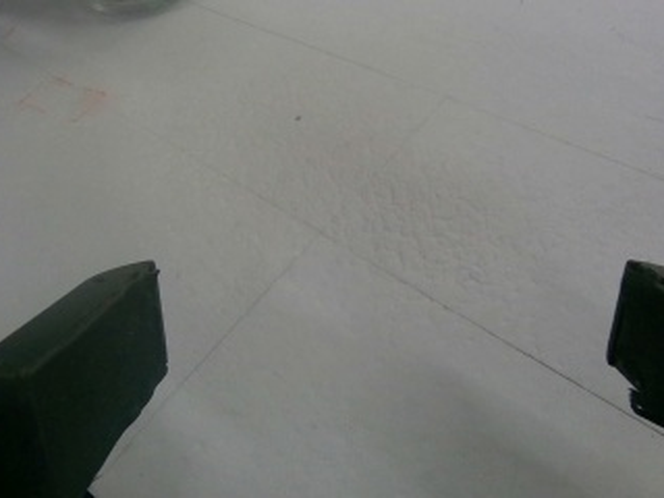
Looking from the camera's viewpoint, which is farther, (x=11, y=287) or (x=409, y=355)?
(x=11, y=287)

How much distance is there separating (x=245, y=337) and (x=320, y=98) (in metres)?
0.124

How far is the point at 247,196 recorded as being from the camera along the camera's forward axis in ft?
0.625

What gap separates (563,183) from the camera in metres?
0.175

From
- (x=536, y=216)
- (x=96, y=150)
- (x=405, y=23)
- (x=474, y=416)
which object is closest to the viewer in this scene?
(x=474, y=416)

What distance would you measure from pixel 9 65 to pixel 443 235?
0.270m

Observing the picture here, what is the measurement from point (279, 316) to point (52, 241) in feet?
0.346

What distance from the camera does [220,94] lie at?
0.752 ft

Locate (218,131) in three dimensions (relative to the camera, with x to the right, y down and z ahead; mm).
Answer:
(-53, -56, 215)

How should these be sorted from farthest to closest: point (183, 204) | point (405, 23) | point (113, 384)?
point (405, 23) > point (183, 204) > point (113, 384)

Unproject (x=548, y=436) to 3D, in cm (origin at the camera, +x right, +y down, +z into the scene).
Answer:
(6.2, 5.4, 12.8)

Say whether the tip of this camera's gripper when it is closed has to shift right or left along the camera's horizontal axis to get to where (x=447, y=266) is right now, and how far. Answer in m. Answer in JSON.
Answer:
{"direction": "right", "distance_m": 0.030}

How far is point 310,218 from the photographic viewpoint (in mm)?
180

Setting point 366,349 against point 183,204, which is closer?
point 366,349

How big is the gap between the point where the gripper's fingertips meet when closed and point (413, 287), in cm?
5.0

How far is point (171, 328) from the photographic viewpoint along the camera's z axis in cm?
16.1

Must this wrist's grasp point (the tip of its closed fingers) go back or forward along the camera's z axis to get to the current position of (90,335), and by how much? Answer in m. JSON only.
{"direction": "back", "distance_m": 0.047}

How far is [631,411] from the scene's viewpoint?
128mm

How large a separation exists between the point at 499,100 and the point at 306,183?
0.097 m

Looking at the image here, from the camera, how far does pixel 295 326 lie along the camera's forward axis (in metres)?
0.156

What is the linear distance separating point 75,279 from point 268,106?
0.376 ft

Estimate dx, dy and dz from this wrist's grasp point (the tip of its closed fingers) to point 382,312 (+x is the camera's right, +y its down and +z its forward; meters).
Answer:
(0.006, 0.015, 0.043)

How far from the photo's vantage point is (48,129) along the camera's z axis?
22.9 centimetres

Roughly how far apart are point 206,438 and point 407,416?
0.062 metres

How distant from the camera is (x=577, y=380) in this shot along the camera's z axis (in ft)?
0.443

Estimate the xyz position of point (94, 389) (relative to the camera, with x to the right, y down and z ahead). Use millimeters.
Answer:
(-35, 20, 67)

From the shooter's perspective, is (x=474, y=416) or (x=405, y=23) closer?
(x=474, y=416)
